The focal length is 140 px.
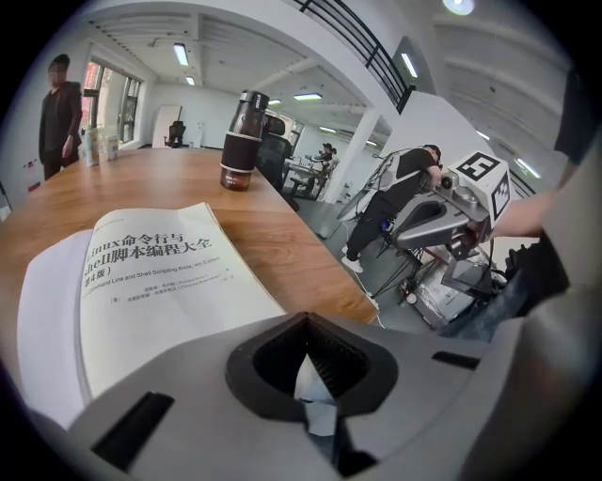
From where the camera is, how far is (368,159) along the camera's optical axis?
4.34 metres

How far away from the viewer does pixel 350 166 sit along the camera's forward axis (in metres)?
2.88

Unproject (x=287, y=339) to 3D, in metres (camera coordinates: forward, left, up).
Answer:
(0.076, 0.011, -0.059)

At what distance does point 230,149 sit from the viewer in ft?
0.93

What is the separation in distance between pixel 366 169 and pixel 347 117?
6.038 feet

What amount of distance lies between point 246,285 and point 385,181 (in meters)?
1.43

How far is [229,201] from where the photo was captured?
30.2 cm

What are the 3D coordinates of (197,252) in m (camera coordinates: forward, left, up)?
(0.126, 0.111, -0.010)

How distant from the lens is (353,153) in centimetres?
268.0

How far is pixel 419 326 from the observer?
1270mm

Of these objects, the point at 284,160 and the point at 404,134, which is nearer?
the point at 284,160

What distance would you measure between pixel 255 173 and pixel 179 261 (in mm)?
552

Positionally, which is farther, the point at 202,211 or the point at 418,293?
the point at 418,293

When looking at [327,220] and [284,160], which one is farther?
[327,220]

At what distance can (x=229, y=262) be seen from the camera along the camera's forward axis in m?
0.14

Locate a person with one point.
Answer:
[58,113]

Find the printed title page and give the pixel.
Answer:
(160, 273)

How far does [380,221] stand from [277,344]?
4.750ft

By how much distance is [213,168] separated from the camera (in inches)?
17.24
